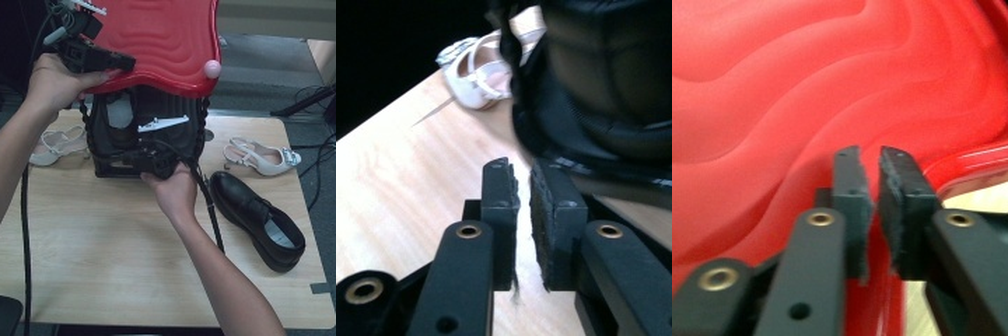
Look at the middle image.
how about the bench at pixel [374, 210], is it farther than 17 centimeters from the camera Yes
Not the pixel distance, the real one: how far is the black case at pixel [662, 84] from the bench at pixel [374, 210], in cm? ~29.7 centimeters
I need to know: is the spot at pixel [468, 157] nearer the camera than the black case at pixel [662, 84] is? No
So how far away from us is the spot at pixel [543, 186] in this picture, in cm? ~9.1 centimeters
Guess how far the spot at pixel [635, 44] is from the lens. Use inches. ~3.8 inches
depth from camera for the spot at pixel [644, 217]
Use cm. ~24.8 centimeters
